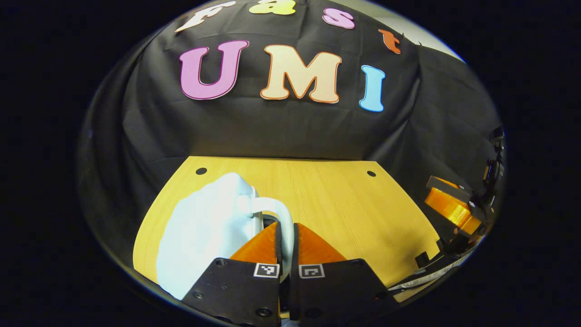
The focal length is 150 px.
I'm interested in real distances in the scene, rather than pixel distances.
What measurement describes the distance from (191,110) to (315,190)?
652 millimetres

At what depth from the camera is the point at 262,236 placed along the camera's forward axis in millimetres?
108

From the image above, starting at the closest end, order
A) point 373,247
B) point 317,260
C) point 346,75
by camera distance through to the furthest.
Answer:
1. point 317,260
2. point 373,247
3. point 346,75

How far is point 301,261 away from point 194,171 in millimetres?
644

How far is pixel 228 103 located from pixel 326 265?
615 mm

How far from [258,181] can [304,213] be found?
22.8 centimetres

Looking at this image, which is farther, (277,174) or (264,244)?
(277,174)

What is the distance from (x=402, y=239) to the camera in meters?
0.34

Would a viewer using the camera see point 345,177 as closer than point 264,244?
No

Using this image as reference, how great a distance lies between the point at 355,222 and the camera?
41.7 cm

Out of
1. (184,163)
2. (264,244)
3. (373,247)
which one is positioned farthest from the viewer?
(184,163)

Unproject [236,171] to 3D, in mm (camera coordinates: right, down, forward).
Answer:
(-230, 21, 590)

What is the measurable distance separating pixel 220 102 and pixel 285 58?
323 millimetres

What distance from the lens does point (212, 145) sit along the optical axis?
61.0 centimetres

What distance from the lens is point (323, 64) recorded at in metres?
0.43

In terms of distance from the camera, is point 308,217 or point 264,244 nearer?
point 264,244

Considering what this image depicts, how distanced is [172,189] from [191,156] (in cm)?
26.1

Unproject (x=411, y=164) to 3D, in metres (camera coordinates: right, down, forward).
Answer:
(0.741, -0.017, 0.660)

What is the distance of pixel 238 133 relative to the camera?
59.0cm

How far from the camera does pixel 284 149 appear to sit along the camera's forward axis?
669mm

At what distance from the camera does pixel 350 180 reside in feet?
2.03

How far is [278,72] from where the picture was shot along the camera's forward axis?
0.44 metres

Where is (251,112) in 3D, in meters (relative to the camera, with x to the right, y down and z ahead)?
(-0.157, -0.248, 0.536)
